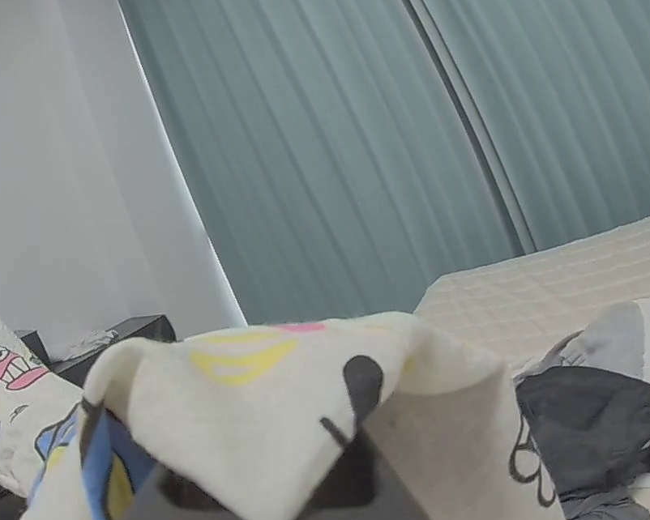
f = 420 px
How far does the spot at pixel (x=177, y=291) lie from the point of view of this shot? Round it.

2.2 metres.

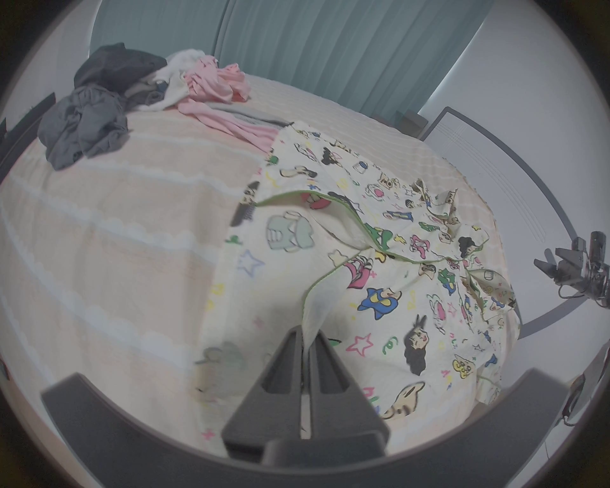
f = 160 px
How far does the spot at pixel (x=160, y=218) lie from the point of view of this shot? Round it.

0.1 metres.

